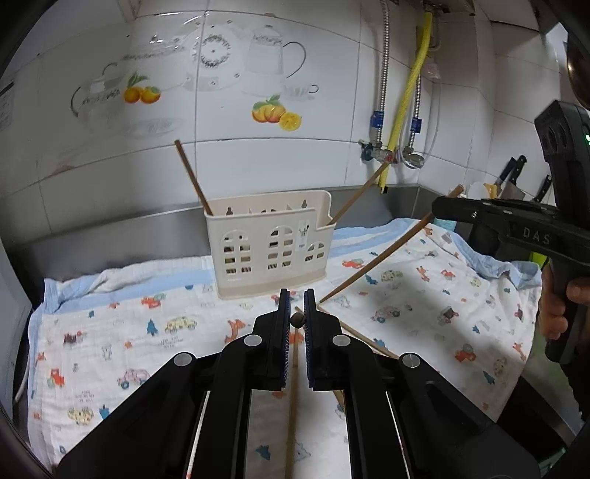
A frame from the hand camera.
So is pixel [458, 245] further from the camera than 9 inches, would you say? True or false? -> True.
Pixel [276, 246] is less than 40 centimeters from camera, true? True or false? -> True.
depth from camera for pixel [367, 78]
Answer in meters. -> Roughly 0.410 meters.
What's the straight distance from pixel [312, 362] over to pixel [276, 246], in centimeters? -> Roughly 25.4 centimeters.
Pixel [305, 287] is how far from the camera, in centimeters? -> Roughly 37.6 centimeters.
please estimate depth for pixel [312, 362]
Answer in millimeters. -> Roughly 71 millimeters.
